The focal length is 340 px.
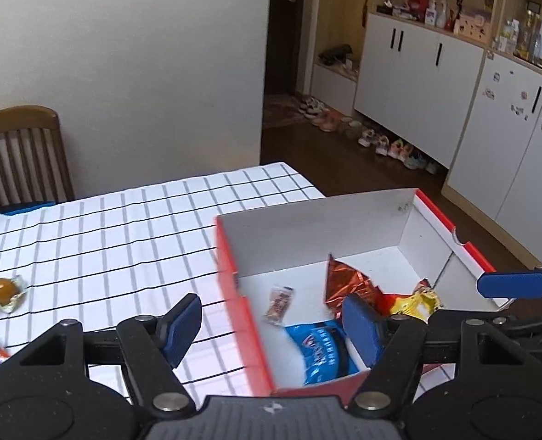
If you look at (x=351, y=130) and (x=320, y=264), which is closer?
(x=320, y=264)

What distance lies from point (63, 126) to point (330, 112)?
2167 millimetres

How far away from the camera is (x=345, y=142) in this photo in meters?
2.496

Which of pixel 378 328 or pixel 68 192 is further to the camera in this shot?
pixel 68 192

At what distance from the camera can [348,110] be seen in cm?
262.8

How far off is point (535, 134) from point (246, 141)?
4.692 feet

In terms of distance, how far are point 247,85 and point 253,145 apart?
273 millimetres

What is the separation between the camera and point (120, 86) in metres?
1.033

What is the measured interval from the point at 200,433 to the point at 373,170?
7.474 feet

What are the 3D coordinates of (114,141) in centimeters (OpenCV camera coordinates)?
(-56.8, -28.6, 113.6)

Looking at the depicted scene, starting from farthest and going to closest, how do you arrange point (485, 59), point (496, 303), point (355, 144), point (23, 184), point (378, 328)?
1. point (355, 144)
2. point (485, 59)
3. point (23, 184)
4. point (496, 303)
5. point (378, 328)

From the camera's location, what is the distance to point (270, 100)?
2.942 m

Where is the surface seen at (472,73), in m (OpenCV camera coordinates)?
(1.115, -0.814, 1.543)

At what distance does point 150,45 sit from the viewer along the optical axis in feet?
3.267

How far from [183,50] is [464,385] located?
1228mm

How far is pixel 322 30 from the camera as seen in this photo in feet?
8.794

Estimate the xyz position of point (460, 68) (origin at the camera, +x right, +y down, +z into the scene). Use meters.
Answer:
(1.076, -0.866, 1.608)

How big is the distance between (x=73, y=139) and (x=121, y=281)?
88.7 centimetres

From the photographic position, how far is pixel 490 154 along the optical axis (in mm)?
1592

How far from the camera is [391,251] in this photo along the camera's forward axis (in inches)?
19.45

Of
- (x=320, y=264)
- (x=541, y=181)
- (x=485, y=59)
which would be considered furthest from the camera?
(x=485, y=59)

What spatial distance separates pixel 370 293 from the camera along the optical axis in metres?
0.354

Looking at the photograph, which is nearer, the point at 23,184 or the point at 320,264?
the point at 320,264
